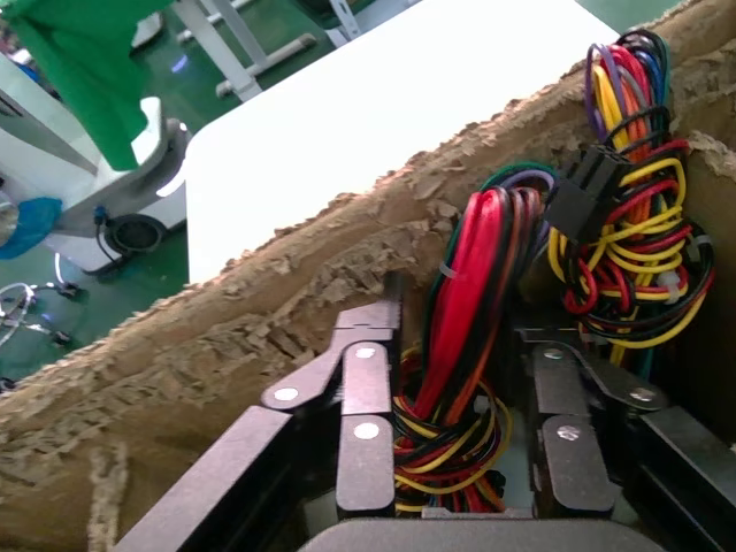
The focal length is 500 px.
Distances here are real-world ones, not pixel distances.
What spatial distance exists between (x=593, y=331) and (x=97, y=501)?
163mm

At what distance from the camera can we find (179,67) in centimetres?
282.1

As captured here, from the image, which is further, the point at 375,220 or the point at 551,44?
the point at 551,44

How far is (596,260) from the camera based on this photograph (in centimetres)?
13.2

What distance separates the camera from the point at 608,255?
13.3cm

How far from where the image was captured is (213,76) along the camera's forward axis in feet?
8.417

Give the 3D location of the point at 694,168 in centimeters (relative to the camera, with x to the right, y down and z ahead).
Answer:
(8.9, -2.9, 12.9)

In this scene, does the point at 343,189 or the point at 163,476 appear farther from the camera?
the point at 343,189

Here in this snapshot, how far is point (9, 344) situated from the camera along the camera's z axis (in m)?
2.012

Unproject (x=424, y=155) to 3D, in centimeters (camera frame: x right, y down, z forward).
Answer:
(1.8, -3.7, 15.3)

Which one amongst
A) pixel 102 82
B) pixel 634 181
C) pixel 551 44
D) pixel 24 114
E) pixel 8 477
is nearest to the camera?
pixel 634 181

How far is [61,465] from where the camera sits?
0.602 feet

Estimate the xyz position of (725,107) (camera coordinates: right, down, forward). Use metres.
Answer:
(0.111, -0.053, 0.145)

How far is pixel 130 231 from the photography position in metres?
1.803

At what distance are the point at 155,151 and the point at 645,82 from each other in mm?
1734

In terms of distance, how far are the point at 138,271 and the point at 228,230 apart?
140.8 centimetres

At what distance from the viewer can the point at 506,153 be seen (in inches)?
5.92

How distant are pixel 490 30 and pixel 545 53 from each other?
0.349 ft

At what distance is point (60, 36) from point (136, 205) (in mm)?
719

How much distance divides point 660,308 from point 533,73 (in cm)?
51.9

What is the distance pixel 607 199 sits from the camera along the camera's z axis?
0.120 m

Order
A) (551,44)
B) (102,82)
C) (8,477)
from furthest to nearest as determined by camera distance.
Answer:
(102,82), (551,44), (8,477)
